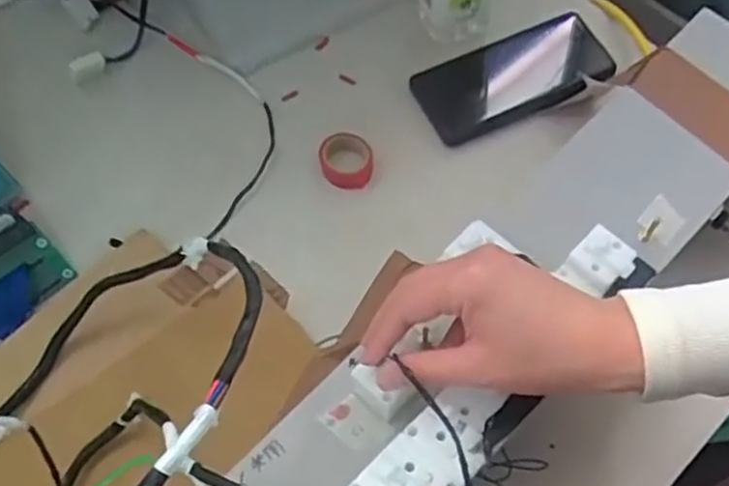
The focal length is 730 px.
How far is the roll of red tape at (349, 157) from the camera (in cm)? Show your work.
Edge pixels: (345, 132), (345, 190)
Physical size ≈ 4.8 cm
Apparent size = 190 - 132 = 58 px
Distance from the camera = focal length × physical size / apparent size = 730 × 4.8 / 58 = 60.4 cm
